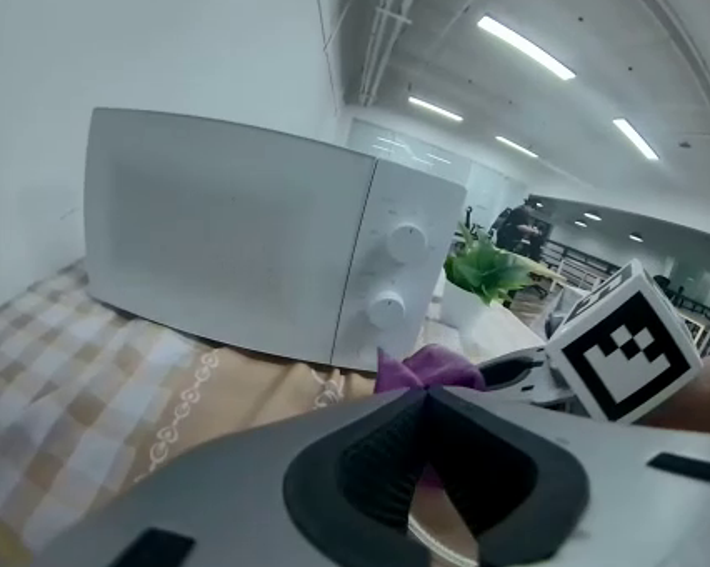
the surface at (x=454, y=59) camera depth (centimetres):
309
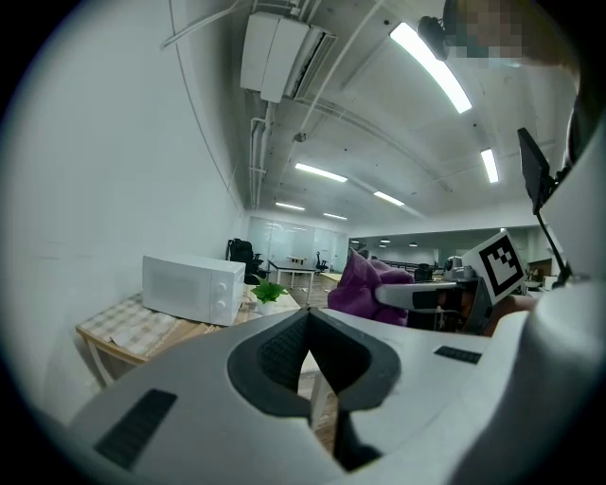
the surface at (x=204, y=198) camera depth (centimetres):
162
